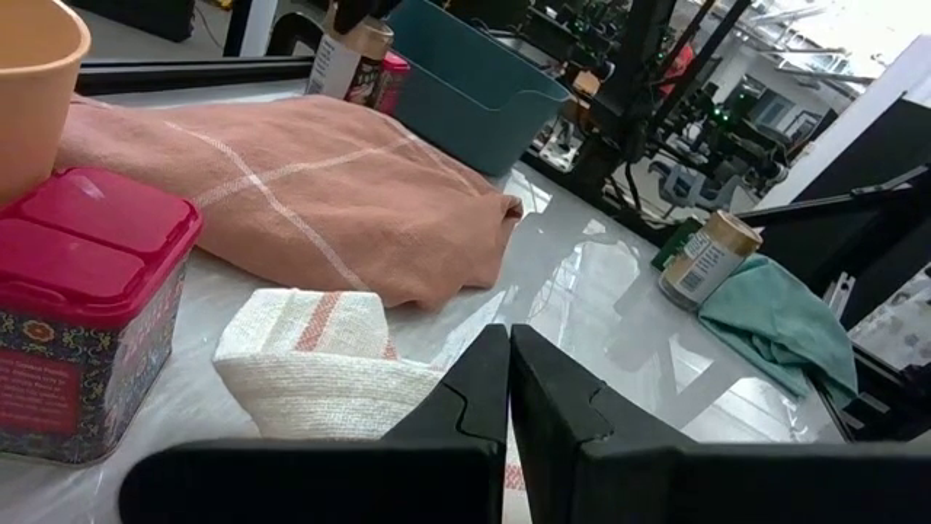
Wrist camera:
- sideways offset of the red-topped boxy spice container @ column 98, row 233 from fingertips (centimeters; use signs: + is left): 12.5
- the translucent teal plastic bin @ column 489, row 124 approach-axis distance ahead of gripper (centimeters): 39.9
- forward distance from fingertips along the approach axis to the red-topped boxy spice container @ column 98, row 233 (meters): 0.041
